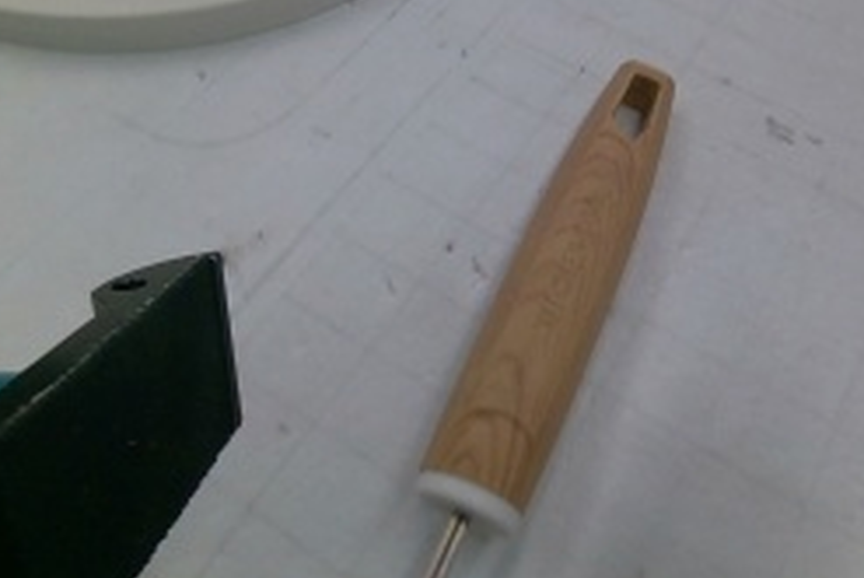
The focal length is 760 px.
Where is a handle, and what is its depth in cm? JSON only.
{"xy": [494, 439], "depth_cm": 14.0}
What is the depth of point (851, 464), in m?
0.16
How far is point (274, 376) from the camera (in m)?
0.16
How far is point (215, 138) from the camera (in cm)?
19.5
